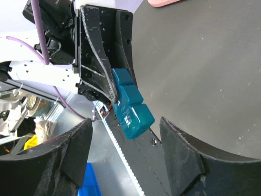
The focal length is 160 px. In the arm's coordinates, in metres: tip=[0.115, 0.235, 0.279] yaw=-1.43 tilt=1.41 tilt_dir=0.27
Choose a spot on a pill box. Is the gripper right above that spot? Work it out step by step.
Pill box: pixel (131, 107)
Spot straight below the gripper: (142, 127)
Error right in the image ≈ -0.007 m
Error up in the image ≈ 0.023 m
Image right, in the arm's axes = (cos(yaw), sin(yaw)) = (cos(-1.43), sin(-1.43)) = (0.140, -0.990)
Image up, in the arm's axes = (-sin(yaw), cos(yaw)) = (0.990, 0.140)
Move = error right × image right + error up × image up = -0.007 × (0.140, -0.990) + 0.023 × (0.990, 0.140) = (0.022, 0.010) m
New position = tip + move = (0.115, 0.235) + (0.022, 0.010) = (0.137, 0.245) m
Distance to move = √(0.022² + 0.010²) = 0.024 m
Lined up (within 0.02 m)? 0.024 ≥ 0.02, so no
